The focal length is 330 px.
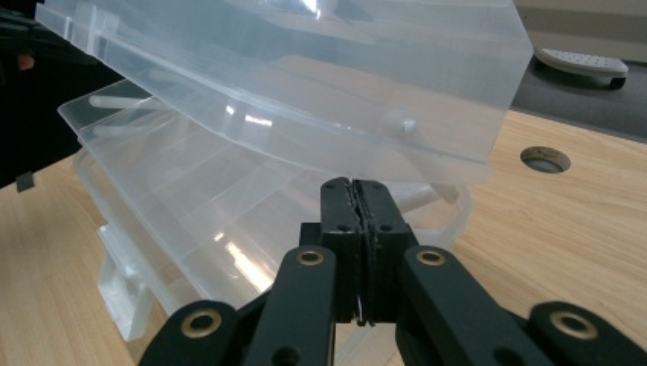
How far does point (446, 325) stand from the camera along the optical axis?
5.4 cm

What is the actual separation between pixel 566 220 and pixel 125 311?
0.382 metres

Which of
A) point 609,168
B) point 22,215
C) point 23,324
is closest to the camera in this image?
point 23,324

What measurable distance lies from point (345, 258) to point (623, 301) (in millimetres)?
287

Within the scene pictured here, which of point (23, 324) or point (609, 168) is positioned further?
point (609, 168)

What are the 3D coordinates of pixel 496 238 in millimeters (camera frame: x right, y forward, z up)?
(161, 305, -52)

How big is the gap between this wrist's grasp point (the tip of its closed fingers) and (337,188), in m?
0.008

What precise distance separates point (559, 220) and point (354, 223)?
0.312 meters

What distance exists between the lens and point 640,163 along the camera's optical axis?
35.3cm

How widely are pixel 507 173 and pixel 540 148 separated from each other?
6.6 centimetres

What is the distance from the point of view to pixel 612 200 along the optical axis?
0.321 meters

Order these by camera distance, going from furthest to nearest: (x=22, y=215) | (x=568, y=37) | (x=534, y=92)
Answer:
(x=534, y=92)
(x=568, y=37)
(x=22, y=215)

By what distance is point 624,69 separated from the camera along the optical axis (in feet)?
4.819

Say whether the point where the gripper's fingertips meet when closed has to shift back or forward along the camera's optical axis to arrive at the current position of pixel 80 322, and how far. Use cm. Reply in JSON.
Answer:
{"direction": "forward", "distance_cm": 18.2}

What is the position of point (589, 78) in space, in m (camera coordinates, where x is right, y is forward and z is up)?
(1.306, 1.610, 0.510)

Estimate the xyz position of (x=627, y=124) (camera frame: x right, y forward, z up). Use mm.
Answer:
(1224, 1322, 235)

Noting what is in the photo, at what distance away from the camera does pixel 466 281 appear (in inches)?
2.55

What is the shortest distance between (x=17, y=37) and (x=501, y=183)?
45.5cm

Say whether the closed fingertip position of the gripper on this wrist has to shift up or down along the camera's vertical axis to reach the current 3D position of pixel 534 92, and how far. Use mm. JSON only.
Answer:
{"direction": "up", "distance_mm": 443}

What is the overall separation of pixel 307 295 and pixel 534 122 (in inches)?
18.70

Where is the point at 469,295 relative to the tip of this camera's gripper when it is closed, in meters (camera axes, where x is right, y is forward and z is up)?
(0.018, -0.052, -0.014)

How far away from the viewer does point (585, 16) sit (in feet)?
3.589

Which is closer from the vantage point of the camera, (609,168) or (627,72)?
(609,168)

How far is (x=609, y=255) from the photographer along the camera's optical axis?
0.278m

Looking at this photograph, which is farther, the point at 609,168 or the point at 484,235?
the point at 609,168

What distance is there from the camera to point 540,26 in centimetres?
119.2

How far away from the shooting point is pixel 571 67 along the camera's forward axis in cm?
156.1
